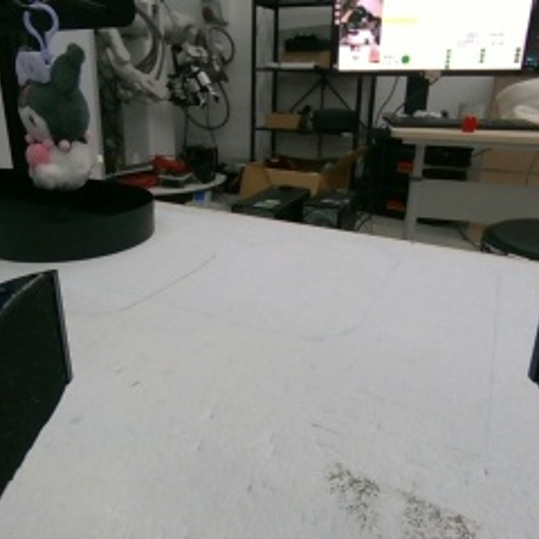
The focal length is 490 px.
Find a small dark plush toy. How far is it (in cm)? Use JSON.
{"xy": [52, 106], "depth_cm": 41.5}
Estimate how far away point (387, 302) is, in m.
0.31
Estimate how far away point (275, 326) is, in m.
0.28
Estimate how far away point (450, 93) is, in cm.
280.5
